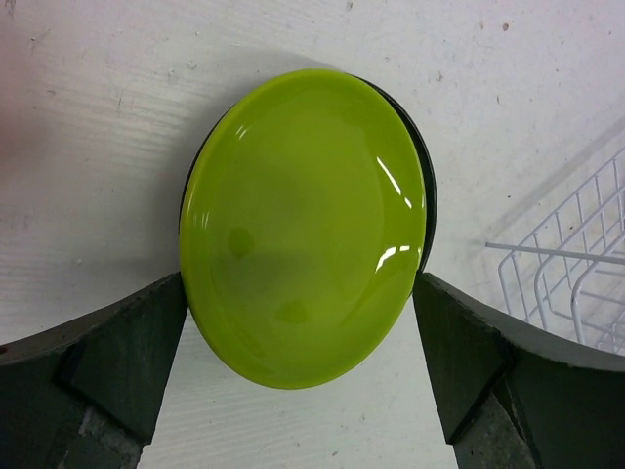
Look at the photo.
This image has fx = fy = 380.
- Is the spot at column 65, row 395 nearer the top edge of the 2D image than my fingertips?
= no
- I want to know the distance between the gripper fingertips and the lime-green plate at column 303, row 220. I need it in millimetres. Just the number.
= 57
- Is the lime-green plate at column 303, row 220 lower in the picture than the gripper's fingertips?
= no
